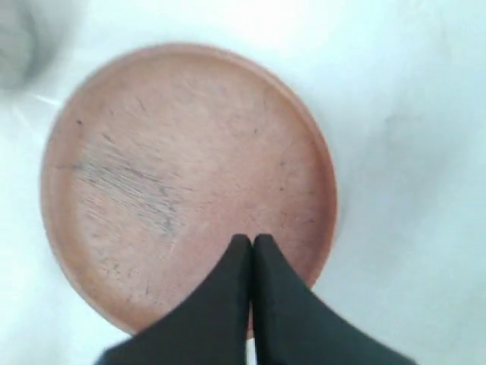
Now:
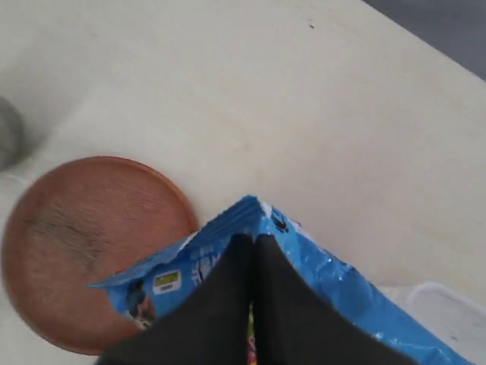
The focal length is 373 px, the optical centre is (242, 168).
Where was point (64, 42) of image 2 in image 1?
out of view
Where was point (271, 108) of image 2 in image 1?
out of view
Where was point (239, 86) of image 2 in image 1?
out of view
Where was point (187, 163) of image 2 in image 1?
[301, 42]
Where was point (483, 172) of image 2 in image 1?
out of view
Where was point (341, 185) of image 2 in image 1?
out of view
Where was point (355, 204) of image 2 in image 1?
out of view
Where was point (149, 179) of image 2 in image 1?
[240, 79]
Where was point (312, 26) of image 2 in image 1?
out of view
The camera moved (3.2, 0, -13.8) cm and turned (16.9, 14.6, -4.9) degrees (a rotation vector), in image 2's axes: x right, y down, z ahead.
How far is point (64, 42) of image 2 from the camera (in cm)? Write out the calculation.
In image 1: out of view, so can't triangulate
Depth ≈ 34.3 cm
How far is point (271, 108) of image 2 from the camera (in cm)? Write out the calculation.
In image 1: out of view, so can't triangulate
Depth ≈ 36.3 cm
